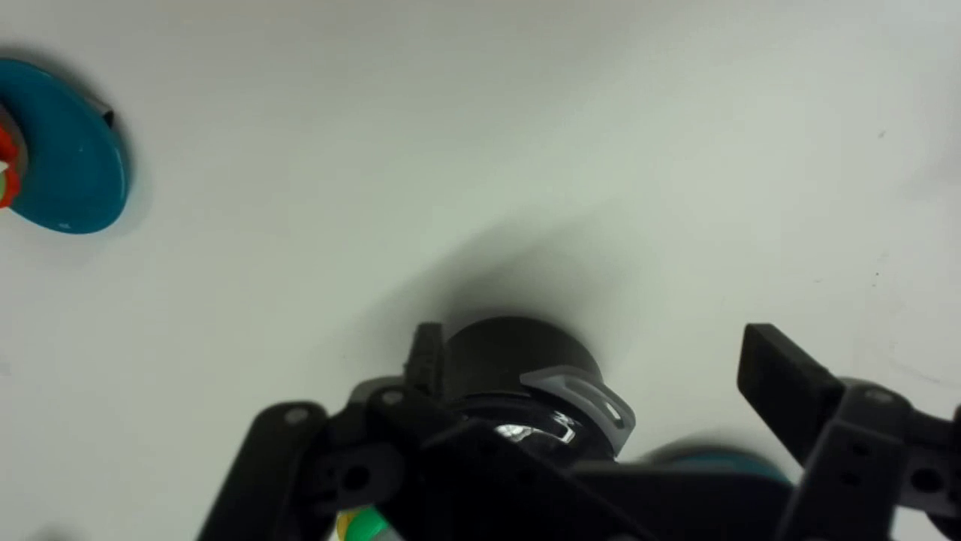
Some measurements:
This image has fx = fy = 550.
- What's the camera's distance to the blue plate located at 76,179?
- Along the camera's viewing axis, the blue plate located at 76,179 is 315 millimeters out.
